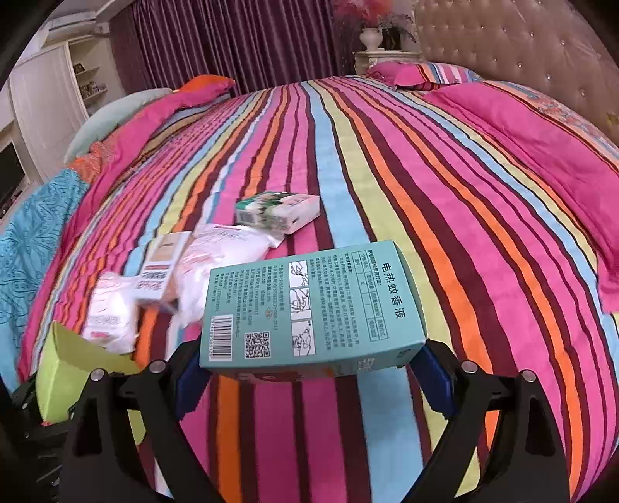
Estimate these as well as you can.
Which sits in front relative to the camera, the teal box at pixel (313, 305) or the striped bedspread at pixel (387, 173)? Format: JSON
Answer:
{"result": "teal box"}
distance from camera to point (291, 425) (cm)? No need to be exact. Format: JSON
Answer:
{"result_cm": 12}
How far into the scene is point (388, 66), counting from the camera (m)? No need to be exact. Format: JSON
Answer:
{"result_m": 0.73}
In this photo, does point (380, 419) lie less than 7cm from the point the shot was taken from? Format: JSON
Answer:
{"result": false}
